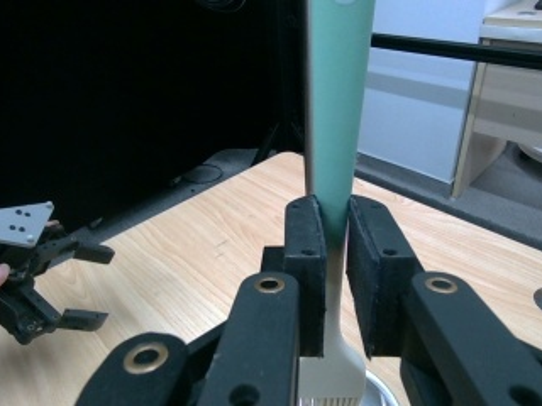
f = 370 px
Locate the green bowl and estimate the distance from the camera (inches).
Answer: I don't see the green bowl anywhere in the frame.
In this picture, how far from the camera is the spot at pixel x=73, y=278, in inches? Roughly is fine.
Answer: approximately 21 in
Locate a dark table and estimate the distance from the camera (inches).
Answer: I don't see a dark table.
